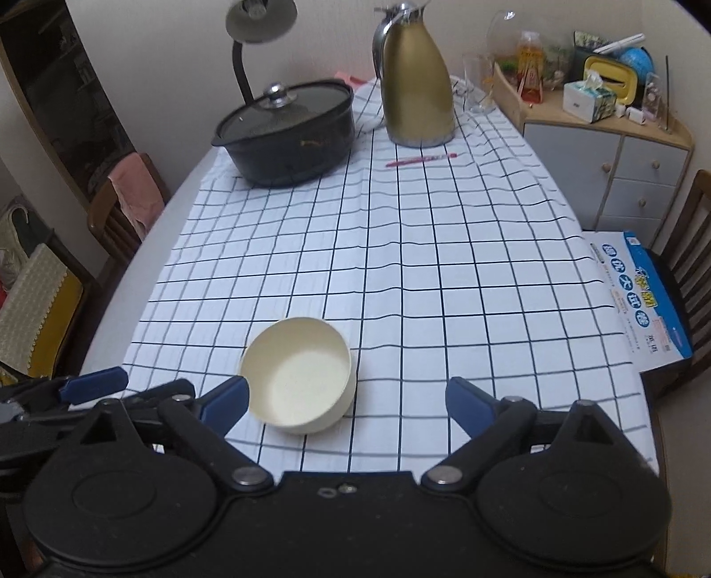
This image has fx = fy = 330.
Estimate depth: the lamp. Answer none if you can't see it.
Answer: The lamp lies at roughly 18.4 in from the camera.
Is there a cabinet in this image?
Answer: yes
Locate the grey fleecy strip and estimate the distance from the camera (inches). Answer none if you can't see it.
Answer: none
